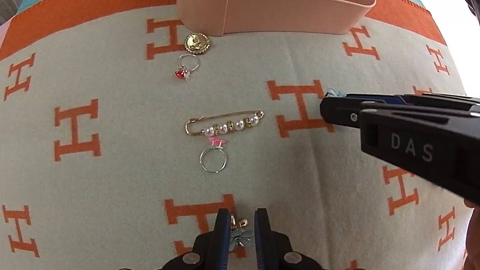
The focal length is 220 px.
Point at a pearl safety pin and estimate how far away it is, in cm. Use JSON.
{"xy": [252, 118], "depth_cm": 15.2}
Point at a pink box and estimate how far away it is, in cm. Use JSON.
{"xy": [207, 11], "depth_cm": 13.2}
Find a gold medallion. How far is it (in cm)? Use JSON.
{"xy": [197, 44], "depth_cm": 15.4}
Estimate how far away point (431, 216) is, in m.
0.171
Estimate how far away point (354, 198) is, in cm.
15.9
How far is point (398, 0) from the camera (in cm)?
22.3
